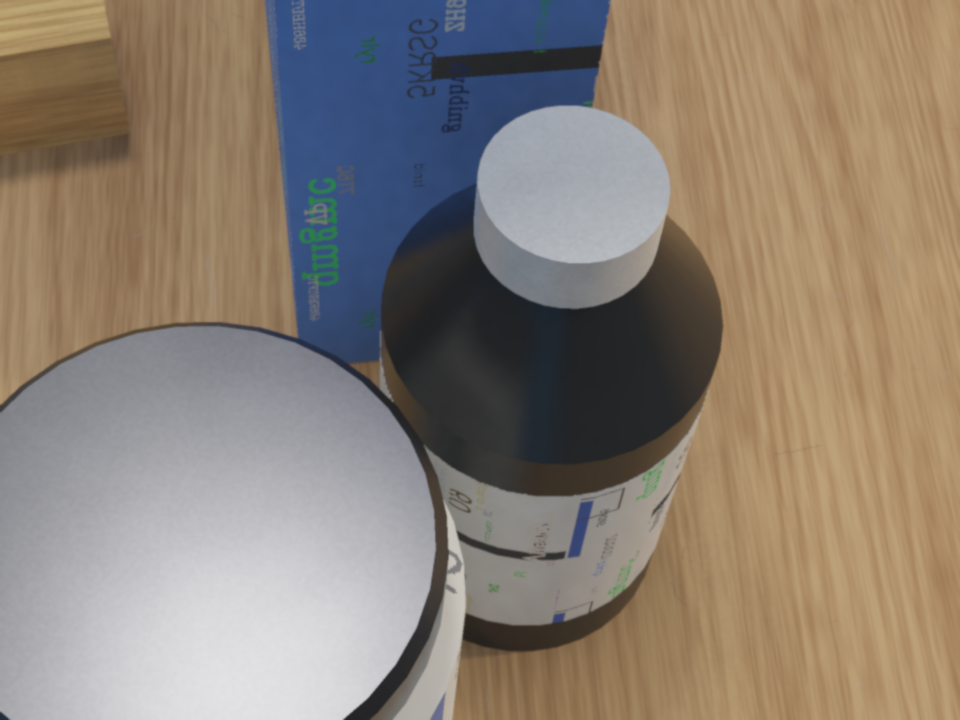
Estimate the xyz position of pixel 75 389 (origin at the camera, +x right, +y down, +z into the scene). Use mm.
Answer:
(-60, 4, 262)

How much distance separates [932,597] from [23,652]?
0.21 metres

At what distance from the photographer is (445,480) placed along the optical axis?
0.31 metres

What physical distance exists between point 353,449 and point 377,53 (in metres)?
0.08

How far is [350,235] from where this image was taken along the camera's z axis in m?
0.35

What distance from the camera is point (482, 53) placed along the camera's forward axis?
31.1 cm

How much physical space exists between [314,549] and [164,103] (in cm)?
21.1

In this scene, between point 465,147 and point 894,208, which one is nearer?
point 465,147

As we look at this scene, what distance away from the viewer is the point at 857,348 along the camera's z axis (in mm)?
409

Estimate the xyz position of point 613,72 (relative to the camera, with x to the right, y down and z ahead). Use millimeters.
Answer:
(34, -73, 446)

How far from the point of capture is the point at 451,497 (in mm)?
314

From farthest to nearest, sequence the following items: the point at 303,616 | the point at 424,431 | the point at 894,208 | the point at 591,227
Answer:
the point at 894,208
the point at 424,431
the point at 591,227
the point at 303,616

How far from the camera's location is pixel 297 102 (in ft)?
1.04

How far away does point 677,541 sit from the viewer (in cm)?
38.2

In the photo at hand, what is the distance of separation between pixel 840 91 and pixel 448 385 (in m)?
0.20

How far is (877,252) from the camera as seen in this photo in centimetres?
42.3

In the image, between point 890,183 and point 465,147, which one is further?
point 890,183

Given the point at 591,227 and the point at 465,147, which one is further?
the point at 465,147

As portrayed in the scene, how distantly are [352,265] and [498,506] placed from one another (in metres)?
0.08

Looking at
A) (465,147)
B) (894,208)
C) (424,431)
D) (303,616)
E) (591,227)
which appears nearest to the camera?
(303,616)

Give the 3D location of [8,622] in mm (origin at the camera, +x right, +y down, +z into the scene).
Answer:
(-65, 36, 243)

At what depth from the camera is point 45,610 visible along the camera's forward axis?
244 mm

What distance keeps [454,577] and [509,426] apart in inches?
1.24
